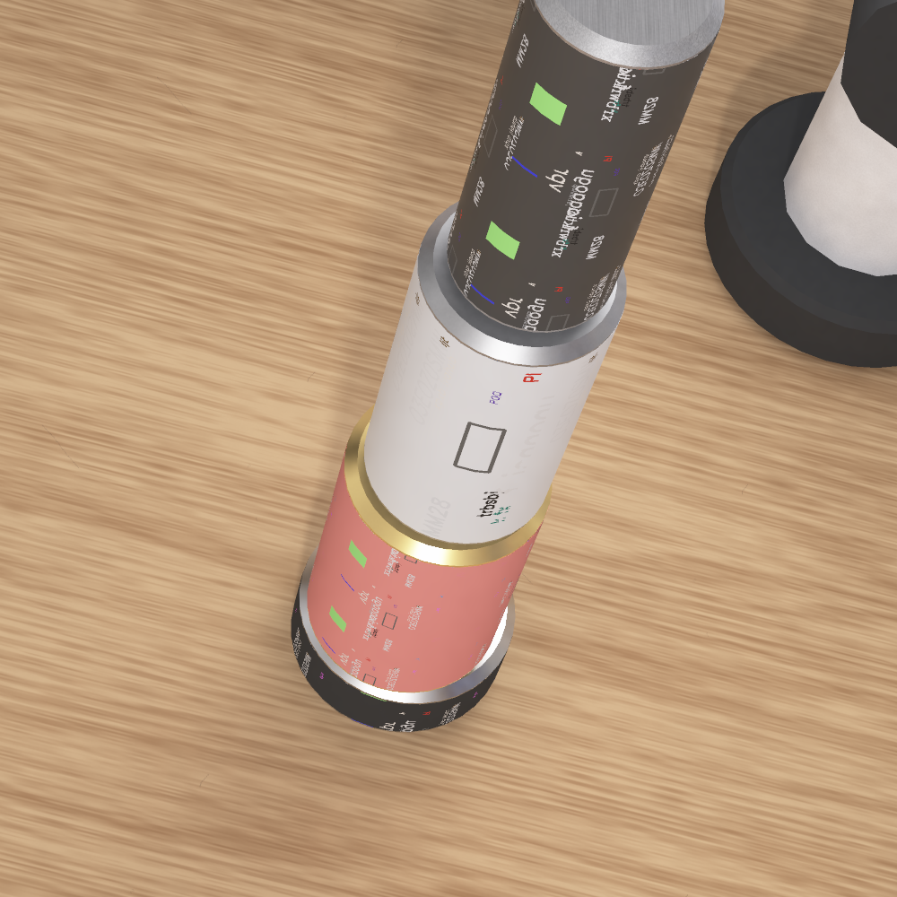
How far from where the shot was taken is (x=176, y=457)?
1.032m

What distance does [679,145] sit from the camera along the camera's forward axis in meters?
1.164

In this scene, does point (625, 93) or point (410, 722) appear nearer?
point (625, 93)

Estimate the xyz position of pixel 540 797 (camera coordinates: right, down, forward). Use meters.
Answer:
(0.036, 0.136, 0.983)

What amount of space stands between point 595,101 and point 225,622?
1.270ft

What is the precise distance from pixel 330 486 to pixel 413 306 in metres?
0.264

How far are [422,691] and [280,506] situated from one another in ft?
0.386

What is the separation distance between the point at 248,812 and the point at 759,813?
0.662ft

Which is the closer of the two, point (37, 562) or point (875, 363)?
point (37, 562)

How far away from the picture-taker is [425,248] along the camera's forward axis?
2.557 ft

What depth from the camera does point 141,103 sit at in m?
1.122

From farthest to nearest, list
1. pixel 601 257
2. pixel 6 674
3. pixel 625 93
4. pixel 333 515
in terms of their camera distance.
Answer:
pixel 6 674 > pixel 333 515 > pixel 601 257 > pixel 625 93

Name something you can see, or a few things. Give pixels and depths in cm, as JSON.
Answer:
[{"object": "can", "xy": [573, 152], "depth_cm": 68.9}]

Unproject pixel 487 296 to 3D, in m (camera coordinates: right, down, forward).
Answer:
(0.012, -0.045, 0.755)

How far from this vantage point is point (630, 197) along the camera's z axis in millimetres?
712

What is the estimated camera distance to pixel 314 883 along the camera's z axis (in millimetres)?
949

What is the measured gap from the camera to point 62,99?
111.5 cm

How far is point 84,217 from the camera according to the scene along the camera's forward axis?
1.085 m
